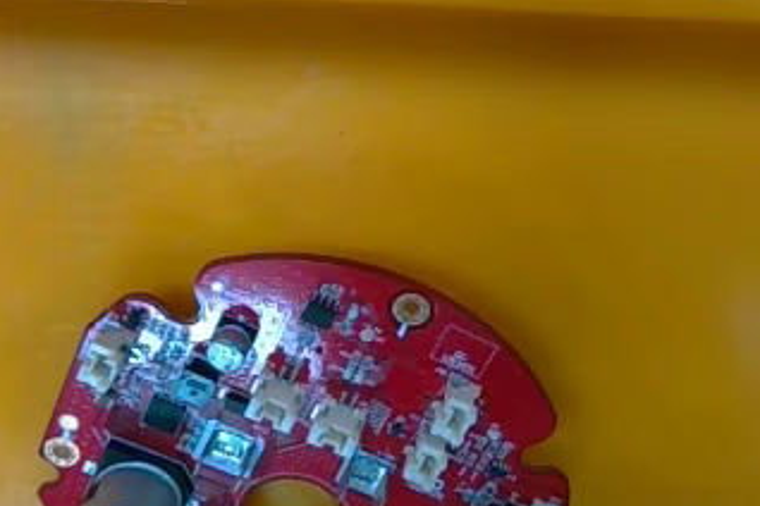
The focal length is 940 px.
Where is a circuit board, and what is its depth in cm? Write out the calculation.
Location: (412, 421)
Edge pixels: (46, 455), (519, 455)
Apparent size = 519 - 46 = 473 px
True size ≈ 8.5 cm
Distance from the camera = focal length × true size / apparent size = 940 × 8.5 / 473 = 16.9 cm
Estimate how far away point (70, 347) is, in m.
0.165
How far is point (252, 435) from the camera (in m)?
0.167
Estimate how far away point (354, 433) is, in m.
0.166
